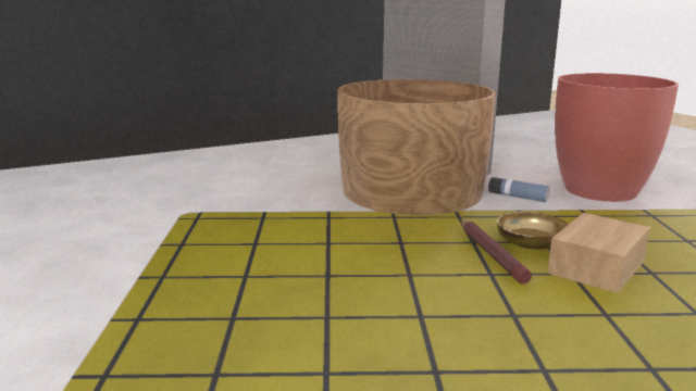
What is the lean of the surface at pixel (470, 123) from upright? 1 deg
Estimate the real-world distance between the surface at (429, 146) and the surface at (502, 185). 102 millimetres
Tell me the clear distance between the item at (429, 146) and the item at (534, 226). 47 millimetres
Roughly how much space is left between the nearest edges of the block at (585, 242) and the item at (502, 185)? 87 millimetres
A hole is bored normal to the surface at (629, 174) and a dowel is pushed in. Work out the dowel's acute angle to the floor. 16 deg
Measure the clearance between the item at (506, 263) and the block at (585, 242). 17 millimetres
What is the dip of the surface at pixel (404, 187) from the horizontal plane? 85 deg
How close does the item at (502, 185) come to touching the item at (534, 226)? 61 millimetres
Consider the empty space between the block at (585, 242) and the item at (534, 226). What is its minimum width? 4 millimetres
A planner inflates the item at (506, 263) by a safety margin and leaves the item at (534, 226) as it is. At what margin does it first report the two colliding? 10 millimetres
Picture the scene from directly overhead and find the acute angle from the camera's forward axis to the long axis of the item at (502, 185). 58 deg
